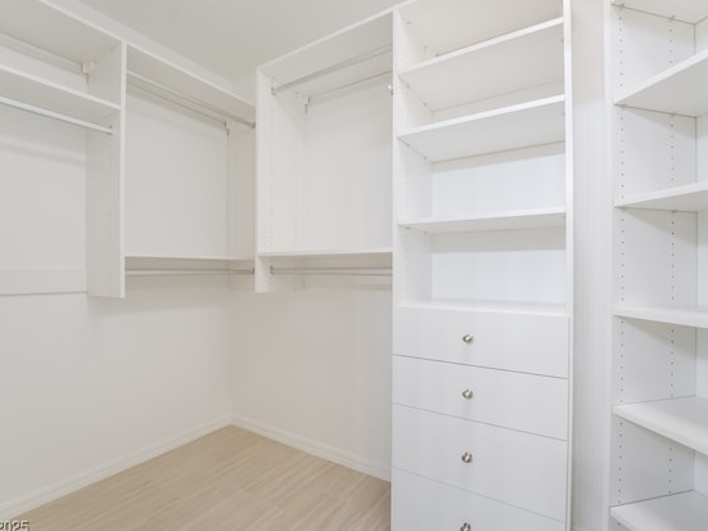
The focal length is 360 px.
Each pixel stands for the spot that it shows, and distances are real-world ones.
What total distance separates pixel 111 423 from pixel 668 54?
10.2 feet

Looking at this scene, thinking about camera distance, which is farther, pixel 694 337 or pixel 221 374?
pixel 221 374

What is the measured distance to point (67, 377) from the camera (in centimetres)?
194

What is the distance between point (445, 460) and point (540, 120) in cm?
138

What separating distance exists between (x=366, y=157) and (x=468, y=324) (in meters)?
1.25

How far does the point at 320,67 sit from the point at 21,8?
4.23ft

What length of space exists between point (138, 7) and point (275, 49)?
753 mm

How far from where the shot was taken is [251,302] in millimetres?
2682

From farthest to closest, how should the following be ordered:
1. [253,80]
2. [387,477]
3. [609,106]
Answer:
[253,80], [387,477], [609,106]

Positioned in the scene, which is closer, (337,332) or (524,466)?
(524,466)

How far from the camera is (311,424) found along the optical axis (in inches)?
93.4

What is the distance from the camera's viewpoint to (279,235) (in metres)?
2.20

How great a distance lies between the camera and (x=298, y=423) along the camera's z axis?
7.98ft

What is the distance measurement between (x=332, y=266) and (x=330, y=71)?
111cm

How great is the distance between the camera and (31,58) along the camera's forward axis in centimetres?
184

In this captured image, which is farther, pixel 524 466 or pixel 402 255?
pixel 402 255

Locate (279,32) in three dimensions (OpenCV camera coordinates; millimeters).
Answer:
(-444, -1399, 2198)

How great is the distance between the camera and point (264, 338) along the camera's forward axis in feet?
8.55

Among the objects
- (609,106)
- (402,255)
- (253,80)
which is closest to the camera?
(609,106)

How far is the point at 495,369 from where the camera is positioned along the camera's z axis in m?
1.30

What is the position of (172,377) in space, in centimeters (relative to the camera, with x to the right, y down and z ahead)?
(-119, 74, 241)

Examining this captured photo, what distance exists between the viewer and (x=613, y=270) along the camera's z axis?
1150 mm

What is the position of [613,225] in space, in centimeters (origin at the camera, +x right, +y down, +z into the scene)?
(85, -13, 115)
